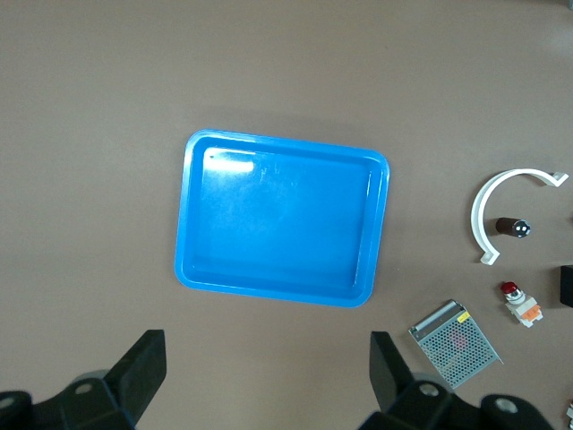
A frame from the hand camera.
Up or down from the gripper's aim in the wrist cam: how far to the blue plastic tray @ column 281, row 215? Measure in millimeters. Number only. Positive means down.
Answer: -30
